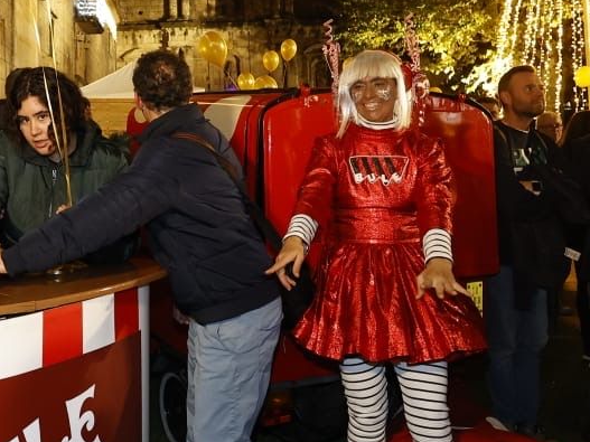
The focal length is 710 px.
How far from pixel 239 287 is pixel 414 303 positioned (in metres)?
0.69

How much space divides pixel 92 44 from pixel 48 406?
104 ft

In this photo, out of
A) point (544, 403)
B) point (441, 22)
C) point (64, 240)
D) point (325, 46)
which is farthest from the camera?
point (441, 22)

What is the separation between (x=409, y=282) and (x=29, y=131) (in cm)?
177

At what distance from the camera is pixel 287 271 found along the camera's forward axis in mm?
2852

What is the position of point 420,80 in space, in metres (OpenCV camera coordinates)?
(0.59, -0.70, 3.62)

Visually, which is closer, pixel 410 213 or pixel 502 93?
pixel 410 213

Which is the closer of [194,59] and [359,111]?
[359,111]

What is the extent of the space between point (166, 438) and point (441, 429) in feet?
6.97

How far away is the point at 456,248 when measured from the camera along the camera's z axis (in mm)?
4361

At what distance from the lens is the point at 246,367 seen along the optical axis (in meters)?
2.87

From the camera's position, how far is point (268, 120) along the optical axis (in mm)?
3994

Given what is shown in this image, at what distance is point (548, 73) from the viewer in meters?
16.7

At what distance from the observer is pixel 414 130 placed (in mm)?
3211

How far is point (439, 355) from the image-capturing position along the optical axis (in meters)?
2.94

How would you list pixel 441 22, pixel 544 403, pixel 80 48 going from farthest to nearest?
pixel 80 48 > pixel 441 22 > pixel 544 403

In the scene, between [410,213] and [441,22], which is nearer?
[410,213]

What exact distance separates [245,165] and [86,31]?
1026 inches

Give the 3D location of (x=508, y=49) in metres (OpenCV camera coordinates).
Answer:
(4.65, -3.92, 17.05)

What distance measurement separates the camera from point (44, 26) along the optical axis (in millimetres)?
18989

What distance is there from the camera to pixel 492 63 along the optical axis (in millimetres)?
18302

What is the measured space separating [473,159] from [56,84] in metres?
2.57

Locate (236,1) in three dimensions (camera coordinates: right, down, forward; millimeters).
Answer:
(-3463, -13269, 42213)
